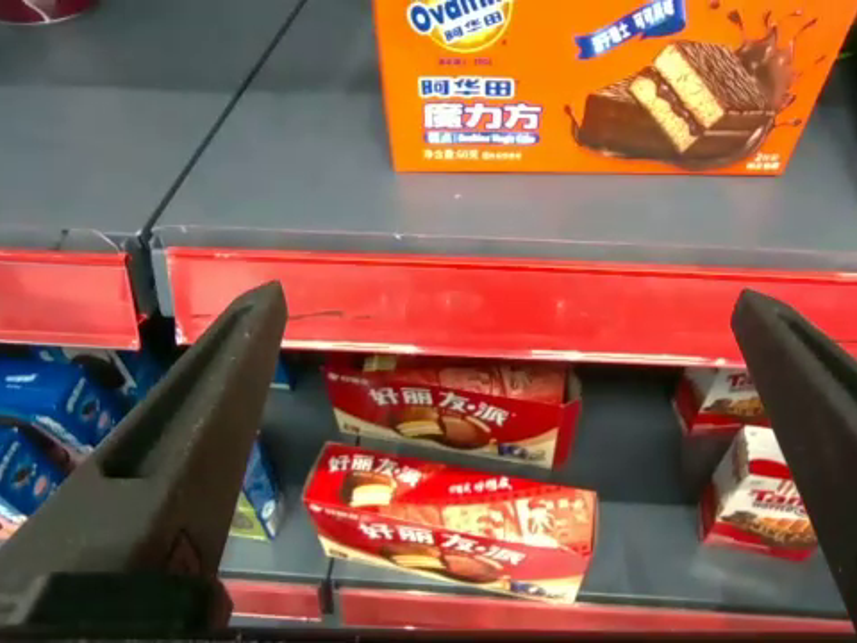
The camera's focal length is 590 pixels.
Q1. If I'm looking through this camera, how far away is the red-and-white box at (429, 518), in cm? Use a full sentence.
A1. The depth of the red-and-white box at (429, 518) is 48.4 cm.

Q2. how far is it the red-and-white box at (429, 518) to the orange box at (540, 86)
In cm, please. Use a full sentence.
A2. Going straight from the red-and-white box at (429, 518) to the orange box at (540, 86) covers 36.3 cm.

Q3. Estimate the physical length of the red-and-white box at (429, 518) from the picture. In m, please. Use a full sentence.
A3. The longest visible dimension of the red-and-white box at (429, 518) is 0.243 m.

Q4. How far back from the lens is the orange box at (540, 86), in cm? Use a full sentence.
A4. The distance from the camera to the orange box at (540, 86) is 23.9 cm.

